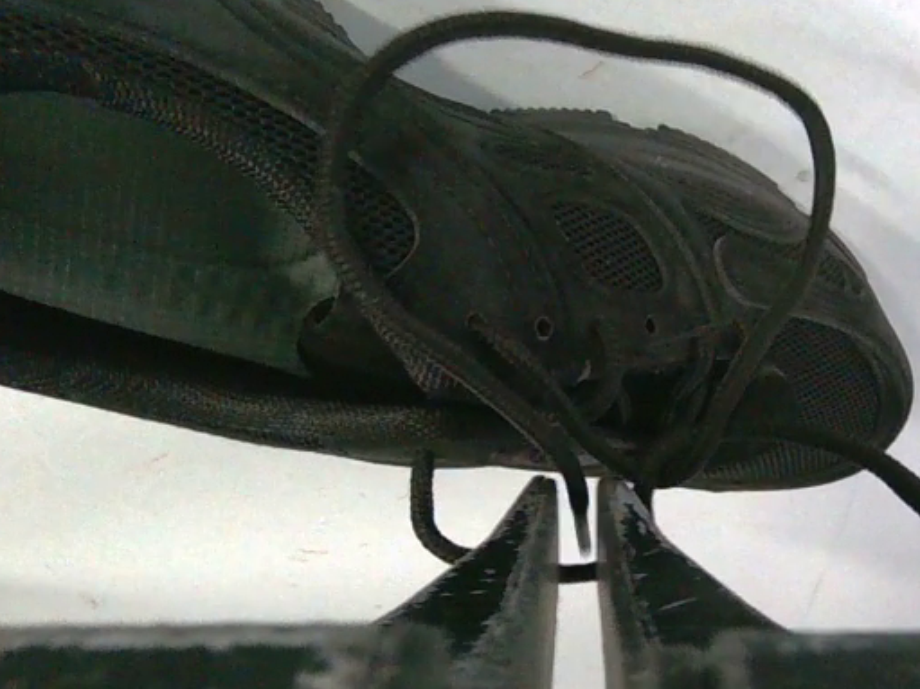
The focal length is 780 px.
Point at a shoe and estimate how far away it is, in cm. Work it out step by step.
Pixel: (568, 241)
Edges: (304, 449), (382, 72)
Size in pixels = sqrt((382 - 304)**2 + (449 - 72)**2) = 385 px
Physical size ~ 6.8 cm
Distance from the camera = focal length * physical size / size in pixels = 780 * 6.8 / 385 = 13.8 cm
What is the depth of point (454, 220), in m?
0.129
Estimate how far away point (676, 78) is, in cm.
21.8
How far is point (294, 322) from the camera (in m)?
0.154
